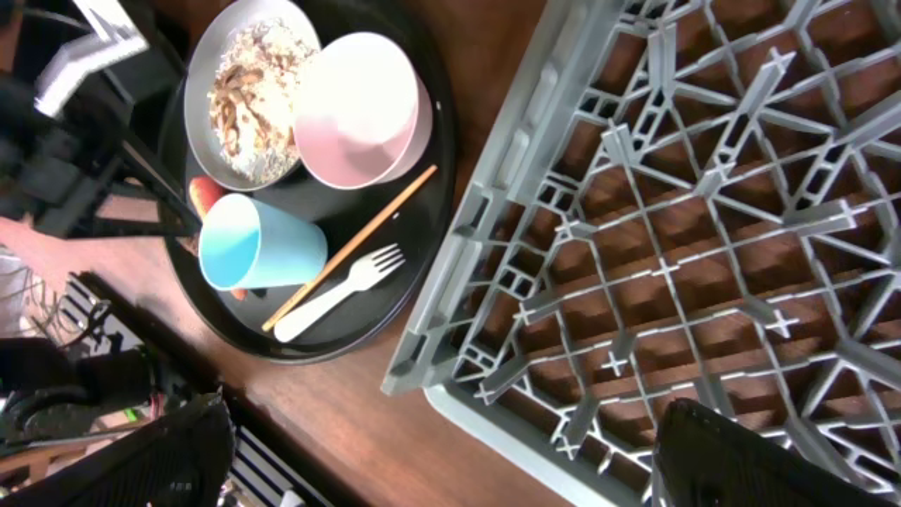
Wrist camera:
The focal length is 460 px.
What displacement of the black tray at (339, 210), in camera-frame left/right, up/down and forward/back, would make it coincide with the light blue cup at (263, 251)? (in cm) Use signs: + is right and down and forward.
[-3.9, 3.8, -8.0]
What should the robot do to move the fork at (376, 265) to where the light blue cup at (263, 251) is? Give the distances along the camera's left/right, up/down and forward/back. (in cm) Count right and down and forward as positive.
[-7.7, -1.2, -5.1]
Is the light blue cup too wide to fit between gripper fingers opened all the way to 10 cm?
Nope
